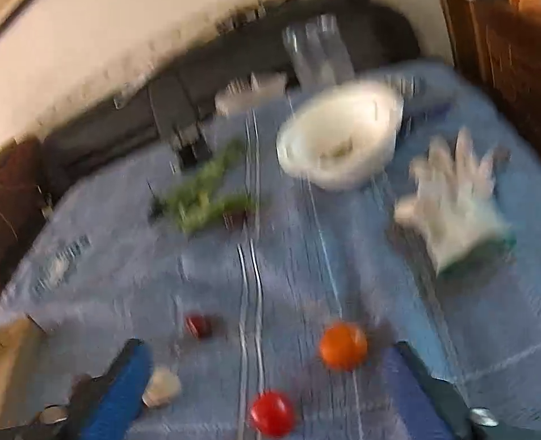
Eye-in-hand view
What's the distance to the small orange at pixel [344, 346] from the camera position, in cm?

Somewhere near 22.2 centimeters.

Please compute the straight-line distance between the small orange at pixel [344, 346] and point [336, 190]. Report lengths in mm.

About 199 millimeters apart.

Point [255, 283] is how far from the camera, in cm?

Point [255, 283] sits about 32.9 centimeters away.

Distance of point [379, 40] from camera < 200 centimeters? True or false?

True.

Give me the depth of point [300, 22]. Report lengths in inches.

Approximately 45.7 inches.

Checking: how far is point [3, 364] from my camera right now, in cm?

Around 38.9 centimeters.

